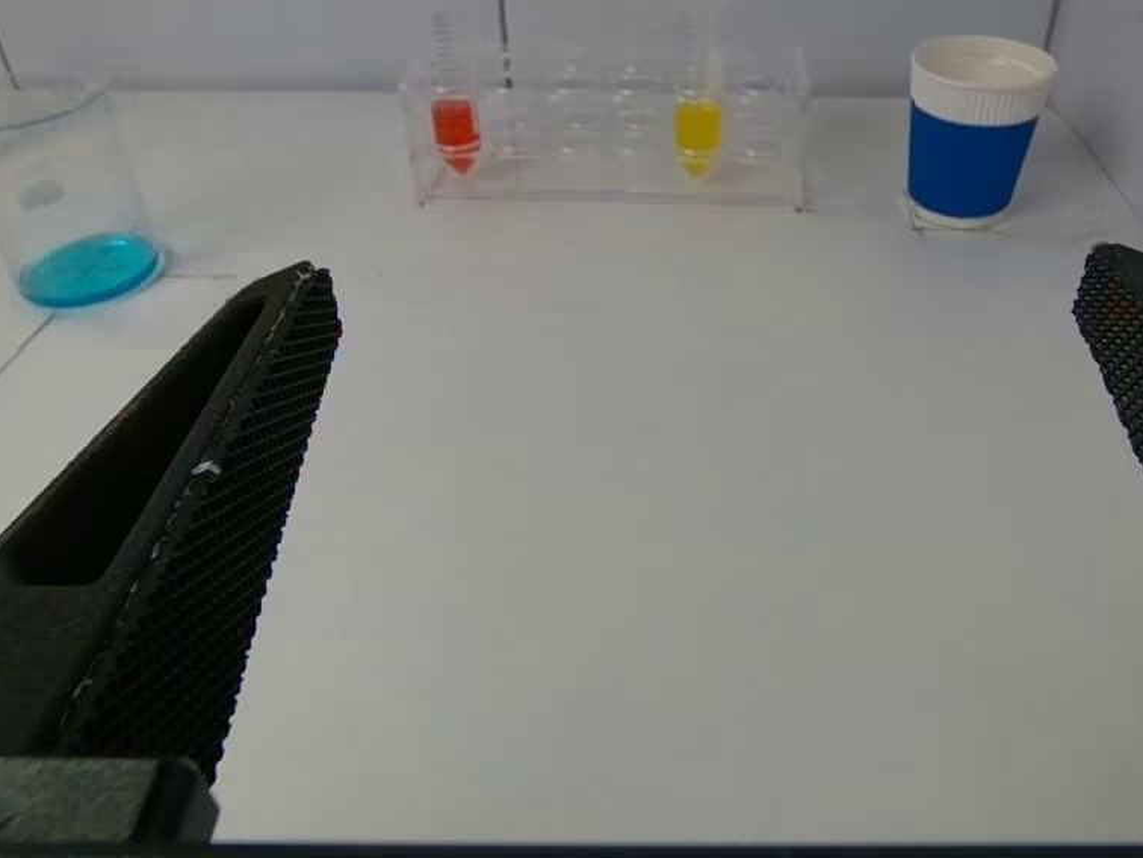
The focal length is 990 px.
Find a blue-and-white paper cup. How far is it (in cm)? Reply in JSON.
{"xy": [983, 76], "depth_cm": 55.9}
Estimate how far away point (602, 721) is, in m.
0.318
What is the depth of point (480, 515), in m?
0.393
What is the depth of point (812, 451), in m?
0.419
